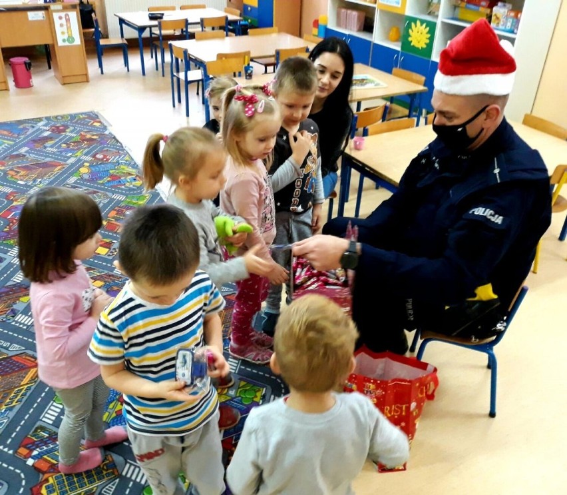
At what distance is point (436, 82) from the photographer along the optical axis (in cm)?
182

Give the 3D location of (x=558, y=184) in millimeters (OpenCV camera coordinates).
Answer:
(1669, -384, 2980)

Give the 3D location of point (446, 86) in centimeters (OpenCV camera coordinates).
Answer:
(59, -58, 177)

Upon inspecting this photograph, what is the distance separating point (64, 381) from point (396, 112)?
410 centimetres

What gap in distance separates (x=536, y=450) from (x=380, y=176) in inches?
62.9

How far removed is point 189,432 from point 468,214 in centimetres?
115

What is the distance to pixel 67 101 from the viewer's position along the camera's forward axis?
6230 mm

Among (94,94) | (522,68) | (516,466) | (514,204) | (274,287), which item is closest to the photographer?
(514,204)

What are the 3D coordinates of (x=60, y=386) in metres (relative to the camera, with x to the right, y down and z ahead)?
(-0.70, 0.44, 1.54)

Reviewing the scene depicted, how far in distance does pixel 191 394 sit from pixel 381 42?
6442mm

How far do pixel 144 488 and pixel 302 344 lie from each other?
1265 millimetres

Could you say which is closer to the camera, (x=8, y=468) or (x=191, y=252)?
(x=191, y=252)

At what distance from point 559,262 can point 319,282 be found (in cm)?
234

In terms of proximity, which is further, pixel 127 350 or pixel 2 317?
pixel 2 317

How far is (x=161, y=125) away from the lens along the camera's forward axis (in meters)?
5.59

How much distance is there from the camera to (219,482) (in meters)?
1.61

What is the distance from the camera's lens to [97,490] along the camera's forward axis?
1857 mm

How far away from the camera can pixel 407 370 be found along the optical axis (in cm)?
208

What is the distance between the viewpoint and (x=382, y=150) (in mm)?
3178

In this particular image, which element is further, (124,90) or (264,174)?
(124,90)

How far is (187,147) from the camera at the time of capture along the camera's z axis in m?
1.62

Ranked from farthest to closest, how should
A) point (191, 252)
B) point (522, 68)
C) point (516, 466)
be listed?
point (522, 68)
point (516, 466)
point (191, 252)

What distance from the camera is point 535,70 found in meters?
5.14
